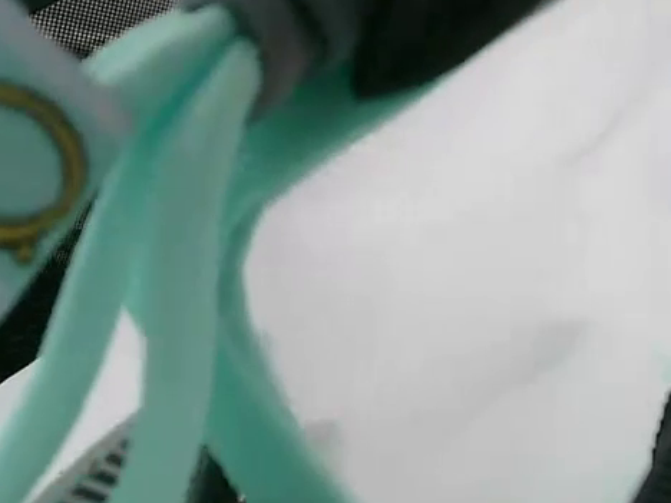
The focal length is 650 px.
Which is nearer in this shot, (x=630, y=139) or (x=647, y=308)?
(x=647, y=308)

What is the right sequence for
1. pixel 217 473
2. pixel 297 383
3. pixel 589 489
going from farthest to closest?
pixel 297 383
pixel 589 489
pixel 217 473

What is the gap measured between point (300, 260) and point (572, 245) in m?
0.180

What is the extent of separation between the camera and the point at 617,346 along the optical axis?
288 millimetres

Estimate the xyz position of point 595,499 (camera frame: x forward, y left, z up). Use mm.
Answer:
(241, -93, -88)

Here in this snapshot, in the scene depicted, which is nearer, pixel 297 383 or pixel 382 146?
pixel 297 383

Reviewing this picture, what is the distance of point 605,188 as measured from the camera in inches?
14.65

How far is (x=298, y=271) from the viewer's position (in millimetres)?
437

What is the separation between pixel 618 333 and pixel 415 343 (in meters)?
0.096

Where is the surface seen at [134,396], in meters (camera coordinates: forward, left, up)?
(0.398, 0.124, -0.089)

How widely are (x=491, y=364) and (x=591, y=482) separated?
0.073m

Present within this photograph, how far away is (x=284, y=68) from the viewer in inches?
2.56

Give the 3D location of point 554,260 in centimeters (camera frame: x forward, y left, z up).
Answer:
(34.6, -11.4, -0.4)

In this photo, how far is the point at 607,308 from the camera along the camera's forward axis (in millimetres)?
306

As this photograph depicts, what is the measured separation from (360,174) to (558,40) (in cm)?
20.3

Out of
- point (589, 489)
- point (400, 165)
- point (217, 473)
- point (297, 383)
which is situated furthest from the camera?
point (400, 165)

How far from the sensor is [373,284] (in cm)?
39.4

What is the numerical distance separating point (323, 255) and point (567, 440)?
21.5 cm

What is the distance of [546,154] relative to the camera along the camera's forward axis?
1.387 ft

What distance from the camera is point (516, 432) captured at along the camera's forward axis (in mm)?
276

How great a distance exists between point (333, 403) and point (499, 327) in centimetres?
9.1

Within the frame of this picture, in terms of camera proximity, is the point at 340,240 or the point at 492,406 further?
the point at 340,240

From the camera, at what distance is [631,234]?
336 millimetres
